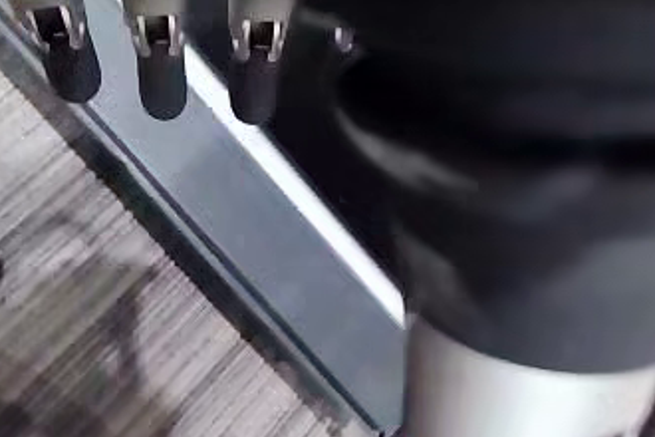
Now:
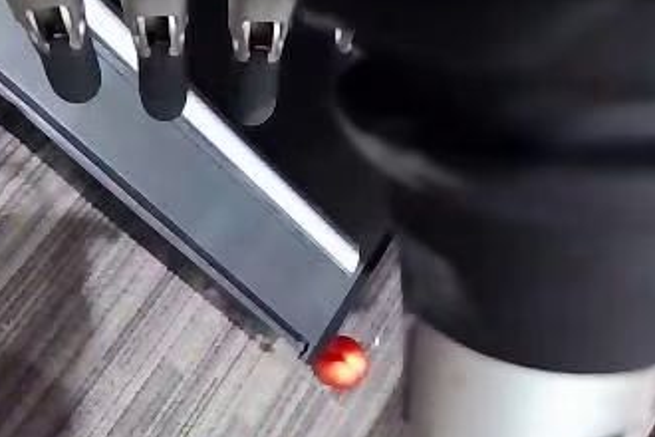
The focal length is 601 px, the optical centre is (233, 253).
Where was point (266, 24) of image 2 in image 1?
on the gripper
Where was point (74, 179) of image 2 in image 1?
[161, 237]
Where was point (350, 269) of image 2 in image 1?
hidden
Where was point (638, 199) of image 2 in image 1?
on the gripper
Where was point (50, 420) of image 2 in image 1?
out of view
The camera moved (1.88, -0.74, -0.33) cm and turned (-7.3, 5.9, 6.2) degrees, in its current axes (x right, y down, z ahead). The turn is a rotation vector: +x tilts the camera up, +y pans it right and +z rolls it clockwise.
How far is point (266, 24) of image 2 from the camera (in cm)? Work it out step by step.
Same point in image 1: it moves with the camera, so can't triangulate
Depth ≈ 14.9 cm
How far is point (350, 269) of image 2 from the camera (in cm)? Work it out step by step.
Same point in image 1: hidden, so can't triangulate
Depth ≈ 57.2 cm
